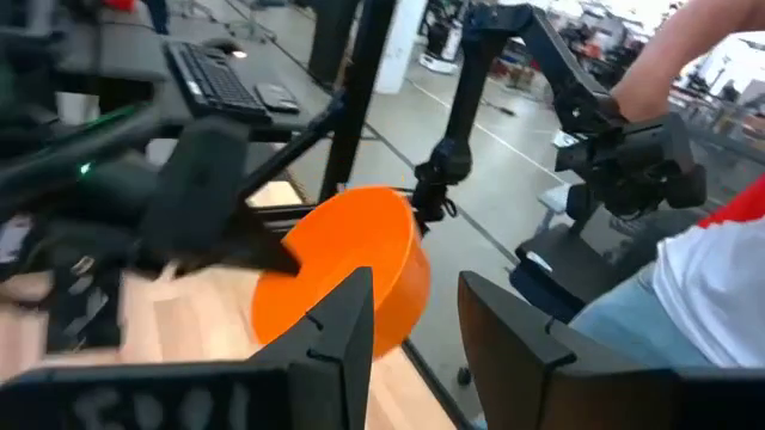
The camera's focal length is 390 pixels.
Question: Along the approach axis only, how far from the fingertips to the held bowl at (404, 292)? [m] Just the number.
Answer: 0.081

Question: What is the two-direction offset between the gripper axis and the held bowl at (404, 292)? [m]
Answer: 0.001 left / 0.051 down

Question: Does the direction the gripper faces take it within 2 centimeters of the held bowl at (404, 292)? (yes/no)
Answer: no

